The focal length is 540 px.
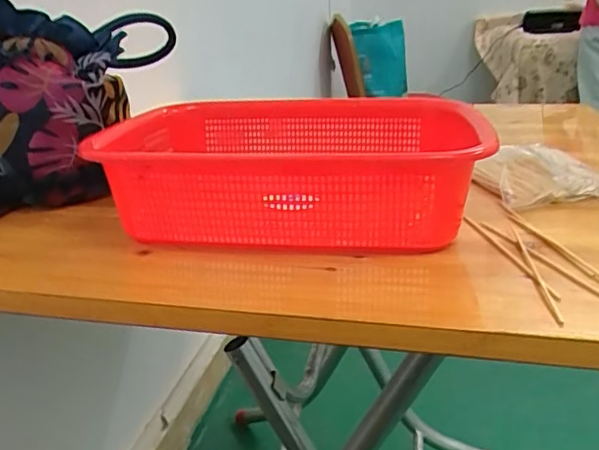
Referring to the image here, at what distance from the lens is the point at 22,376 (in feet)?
2.944

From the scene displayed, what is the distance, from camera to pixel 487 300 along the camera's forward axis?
349 millimetres

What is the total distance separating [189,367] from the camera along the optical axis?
3.623ft

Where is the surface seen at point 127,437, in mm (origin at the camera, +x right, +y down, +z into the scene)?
(-292, 361, 910)

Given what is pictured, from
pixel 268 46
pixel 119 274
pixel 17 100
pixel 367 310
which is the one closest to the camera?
pixel 367 310

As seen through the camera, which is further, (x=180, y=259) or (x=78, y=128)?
(x=78, y=128)

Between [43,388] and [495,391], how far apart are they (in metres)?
0.919

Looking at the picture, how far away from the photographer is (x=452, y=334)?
1.054 ft

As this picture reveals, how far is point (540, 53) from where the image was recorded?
212.6 centimetres

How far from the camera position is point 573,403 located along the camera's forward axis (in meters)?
1.153

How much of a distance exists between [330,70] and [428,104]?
213.0 cm

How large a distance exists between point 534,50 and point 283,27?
6.171 feet

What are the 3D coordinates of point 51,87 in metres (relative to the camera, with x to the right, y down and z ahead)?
(-0.235, -0.130, 0.507)

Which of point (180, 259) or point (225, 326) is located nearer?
point (225, 326)

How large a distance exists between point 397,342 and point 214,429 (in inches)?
41.80

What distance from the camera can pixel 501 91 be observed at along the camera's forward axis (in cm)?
223.5

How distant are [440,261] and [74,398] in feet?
2.451

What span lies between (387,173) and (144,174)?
0.184 metres

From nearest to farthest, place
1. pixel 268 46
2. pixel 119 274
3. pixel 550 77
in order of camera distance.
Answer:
pixel 119 274
pixel 268 46
pixel 550 77

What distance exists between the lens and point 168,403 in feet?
3.453

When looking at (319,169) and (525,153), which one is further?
(525,153)

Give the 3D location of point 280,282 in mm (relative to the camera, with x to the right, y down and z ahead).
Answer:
(-15, 45, 418)

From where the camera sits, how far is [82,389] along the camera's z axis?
90.6 cm
